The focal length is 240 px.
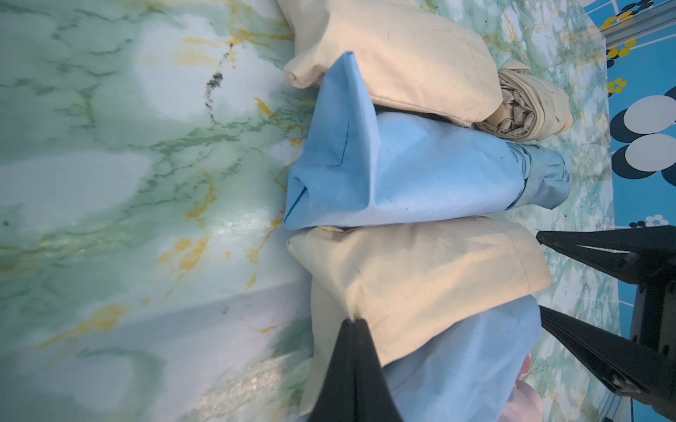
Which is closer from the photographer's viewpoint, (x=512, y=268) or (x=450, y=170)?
(x=450, y=170)

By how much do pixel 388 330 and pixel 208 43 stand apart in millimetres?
140

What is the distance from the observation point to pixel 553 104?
20.7cm

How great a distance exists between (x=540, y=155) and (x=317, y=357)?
0.745ft

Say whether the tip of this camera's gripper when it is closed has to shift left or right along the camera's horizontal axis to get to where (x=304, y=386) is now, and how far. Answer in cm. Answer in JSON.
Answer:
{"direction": "left", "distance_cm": 2.3}

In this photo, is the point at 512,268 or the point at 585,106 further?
the point at 585,106

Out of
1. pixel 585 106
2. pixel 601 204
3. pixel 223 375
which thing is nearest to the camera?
pixel 223 375

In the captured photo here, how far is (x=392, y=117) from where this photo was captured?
118 mm

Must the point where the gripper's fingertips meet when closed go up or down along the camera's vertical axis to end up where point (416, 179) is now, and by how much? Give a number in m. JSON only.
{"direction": "up", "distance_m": 0.059}

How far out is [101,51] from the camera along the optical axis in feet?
0.280

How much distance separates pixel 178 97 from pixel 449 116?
0.140 meters

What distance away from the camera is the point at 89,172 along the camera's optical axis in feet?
0.273

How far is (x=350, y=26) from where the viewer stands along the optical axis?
0.325 feet

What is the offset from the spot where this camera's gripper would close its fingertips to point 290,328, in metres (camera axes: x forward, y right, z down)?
(0.026, -0.030, 0.012)

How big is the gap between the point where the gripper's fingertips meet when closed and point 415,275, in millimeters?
39

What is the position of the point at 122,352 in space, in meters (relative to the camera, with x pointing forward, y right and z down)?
(0.087, -0.083, 0.053)

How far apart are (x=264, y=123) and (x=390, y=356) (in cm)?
11.6

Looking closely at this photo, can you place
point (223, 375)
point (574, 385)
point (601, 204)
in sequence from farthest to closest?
point (601, 204), point (574, 385), point (223, 375)

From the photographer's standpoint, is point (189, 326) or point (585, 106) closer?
point (189, 326)

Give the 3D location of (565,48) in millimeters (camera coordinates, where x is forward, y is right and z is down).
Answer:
(387, 357, -232)

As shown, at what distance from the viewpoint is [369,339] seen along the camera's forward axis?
0.080 metres

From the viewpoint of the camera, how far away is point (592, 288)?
1.420 feet

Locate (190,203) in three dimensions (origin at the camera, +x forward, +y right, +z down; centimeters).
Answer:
(9.9, -6.6, 0.1)

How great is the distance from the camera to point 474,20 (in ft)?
0.753

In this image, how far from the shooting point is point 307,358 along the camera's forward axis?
0.414 feet

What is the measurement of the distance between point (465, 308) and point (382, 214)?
7.5cm

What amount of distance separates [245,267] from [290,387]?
0.209ft
